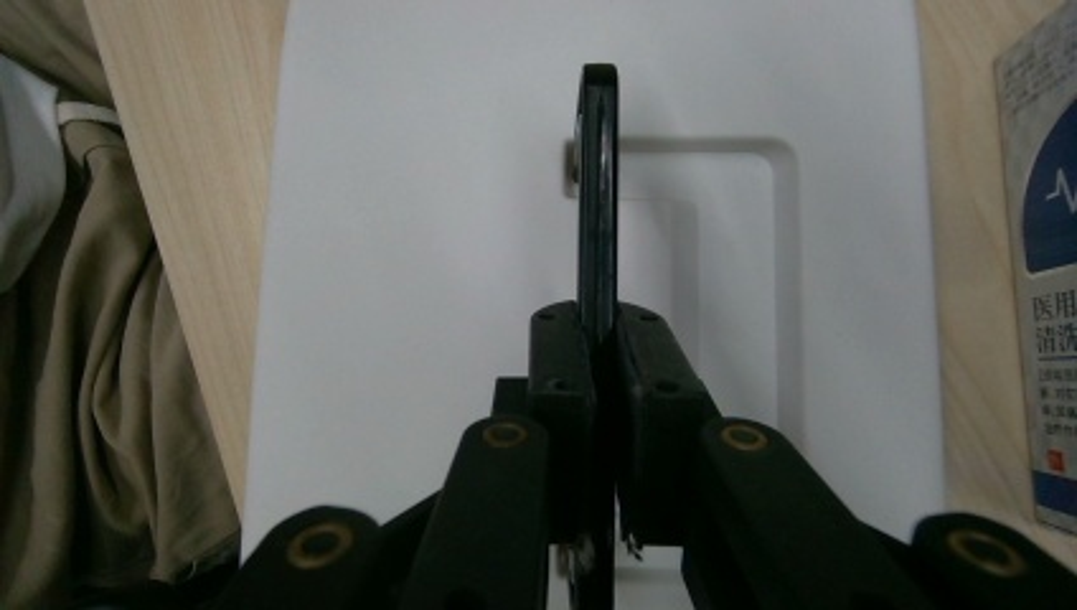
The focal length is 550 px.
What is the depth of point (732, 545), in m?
0.059
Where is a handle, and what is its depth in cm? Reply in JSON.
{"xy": [598, 191], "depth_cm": 9.4}
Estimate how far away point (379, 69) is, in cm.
16.3
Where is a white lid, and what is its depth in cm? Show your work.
Location: (417, 255)
Edges: (261, 275), (932, 260)
Apparent span = sqrt((932 - 261)^2 + (275 - 260)^2) = 671 px
Physical span: about 18.9 cm
Depth = focal length * physical span / apparent span = 550 * 18.9 / 671 = 15.5 cm
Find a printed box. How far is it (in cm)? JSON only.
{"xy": [1047, 255], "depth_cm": 14.7}
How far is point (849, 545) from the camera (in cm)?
5.3
